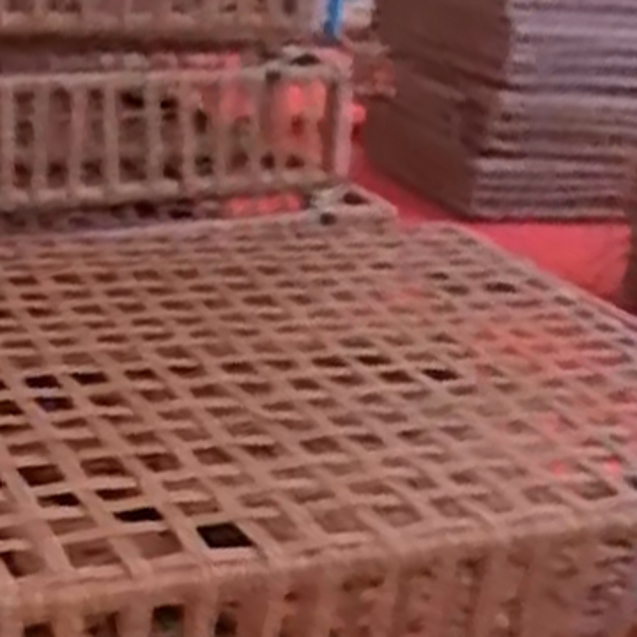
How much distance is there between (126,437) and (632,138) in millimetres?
2140

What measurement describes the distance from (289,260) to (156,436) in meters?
0.364

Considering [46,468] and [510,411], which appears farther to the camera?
[510,411]

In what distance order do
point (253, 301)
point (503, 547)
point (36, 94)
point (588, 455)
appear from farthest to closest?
point (36, 94), point (253, 301), point (588, 455), point (503, 547)

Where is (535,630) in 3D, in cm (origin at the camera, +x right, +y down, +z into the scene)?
(15.3, 22.0, 98.6)

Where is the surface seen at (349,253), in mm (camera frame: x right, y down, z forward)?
(29, -59, 1322)

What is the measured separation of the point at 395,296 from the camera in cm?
124.0

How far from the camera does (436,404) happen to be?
41.58 inches

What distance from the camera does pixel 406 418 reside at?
1.037 meters

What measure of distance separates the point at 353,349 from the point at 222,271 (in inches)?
6.85

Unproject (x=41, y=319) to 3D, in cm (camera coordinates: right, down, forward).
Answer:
(-21.5, 0.1, 110.9)

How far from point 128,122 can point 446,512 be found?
32.43 inches

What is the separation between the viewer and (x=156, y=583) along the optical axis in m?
0.775

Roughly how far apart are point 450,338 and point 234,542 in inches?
14.51

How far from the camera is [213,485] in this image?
0.895 metres

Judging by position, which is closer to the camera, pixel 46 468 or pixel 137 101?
pixel 46 468

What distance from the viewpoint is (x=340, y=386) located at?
105.8 centimetres

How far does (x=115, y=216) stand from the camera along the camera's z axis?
1448 millimetres

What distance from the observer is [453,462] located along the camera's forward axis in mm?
949

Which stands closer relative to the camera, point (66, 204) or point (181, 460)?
point (181, 460)

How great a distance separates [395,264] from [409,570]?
1.649ft

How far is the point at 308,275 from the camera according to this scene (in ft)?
4.126

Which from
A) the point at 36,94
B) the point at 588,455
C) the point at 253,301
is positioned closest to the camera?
the point at 588,455
